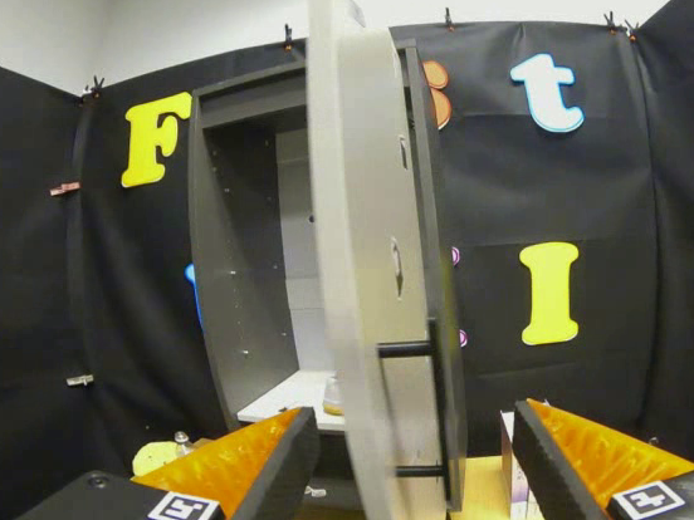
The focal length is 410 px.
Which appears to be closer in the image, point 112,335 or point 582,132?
point 582,132

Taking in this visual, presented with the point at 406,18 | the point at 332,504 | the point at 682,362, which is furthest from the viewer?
the point at 406,18

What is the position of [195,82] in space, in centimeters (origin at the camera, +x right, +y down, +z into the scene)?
(-47.3, -58.6, 106.3)

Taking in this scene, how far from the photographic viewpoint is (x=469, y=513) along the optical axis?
62.7 cm

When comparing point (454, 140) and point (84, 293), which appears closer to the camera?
point (454, 140)

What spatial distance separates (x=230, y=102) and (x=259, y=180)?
23.4cm

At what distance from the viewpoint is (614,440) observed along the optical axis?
0.095 m

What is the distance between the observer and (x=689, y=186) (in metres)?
0.689

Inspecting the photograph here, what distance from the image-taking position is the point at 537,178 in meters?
0.901

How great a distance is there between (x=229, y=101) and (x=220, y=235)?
0.834ft

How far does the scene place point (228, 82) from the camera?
1.955 ft

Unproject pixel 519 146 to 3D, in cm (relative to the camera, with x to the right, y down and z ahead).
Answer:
(41.5, -31.8, 90.3)

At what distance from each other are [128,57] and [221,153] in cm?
103.5

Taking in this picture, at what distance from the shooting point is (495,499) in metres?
0.654

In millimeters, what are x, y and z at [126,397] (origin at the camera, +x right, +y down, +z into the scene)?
(-709, 496, 1098)

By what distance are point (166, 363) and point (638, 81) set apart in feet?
5.226

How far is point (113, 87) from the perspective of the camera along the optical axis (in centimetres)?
111.9

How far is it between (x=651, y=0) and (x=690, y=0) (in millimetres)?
456

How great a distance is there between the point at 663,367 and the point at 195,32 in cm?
186.0

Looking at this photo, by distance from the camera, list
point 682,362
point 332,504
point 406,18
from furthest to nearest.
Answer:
point 406,18 → point 682,362 → point 332,504

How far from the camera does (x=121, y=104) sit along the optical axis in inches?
43.57

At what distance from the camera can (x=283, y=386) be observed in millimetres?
781
